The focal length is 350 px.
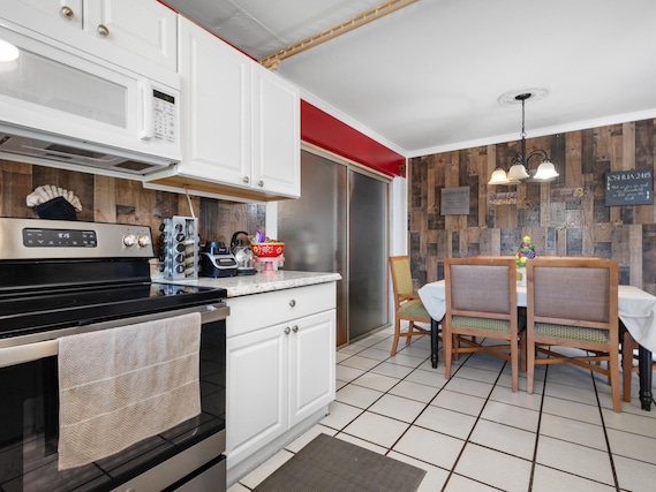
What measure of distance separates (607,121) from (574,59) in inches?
65.6

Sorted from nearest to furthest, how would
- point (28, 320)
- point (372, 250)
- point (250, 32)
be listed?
1. point (28, 320)
2. point (250, 32)
3. point (372, 250)

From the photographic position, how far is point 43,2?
1.13 meters

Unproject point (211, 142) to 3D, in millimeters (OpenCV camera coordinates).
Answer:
(-582, -517, 1714)

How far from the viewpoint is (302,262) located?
307cm

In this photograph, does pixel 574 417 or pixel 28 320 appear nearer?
pixel 28 320

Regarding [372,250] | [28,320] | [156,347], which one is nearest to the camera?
[28,320]

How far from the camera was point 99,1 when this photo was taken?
127cm

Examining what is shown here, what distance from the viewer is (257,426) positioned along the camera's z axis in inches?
62.4

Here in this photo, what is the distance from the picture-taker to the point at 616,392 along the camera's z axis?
87.3 inches

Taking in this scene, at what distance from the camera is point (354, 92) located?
123 inches

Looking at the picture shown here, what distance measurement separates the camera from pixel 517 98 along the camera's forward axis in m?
3.25

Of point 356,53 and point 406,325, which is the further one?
point 406,325

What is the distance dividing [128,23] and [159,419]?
4.91 ft

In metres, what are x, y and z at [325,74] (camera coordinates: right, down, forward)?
(-0.02, -1.39, 2.80)

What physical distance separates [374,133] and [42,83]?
3.48 meters

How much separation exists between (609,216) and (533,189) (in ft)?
2.55

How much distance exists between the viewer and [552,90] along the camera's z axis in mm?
3099

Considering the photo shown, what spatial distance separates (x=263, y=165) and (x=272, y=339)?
1.00m

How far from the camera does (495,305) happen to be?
259cm

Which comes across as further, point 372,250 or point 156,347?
point 372,250

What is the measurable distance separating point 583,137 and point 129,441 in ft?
15.8

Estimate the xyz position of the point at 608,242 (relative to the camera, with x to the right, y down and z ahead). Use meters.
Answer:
(3.00, -0.04, 3.77)
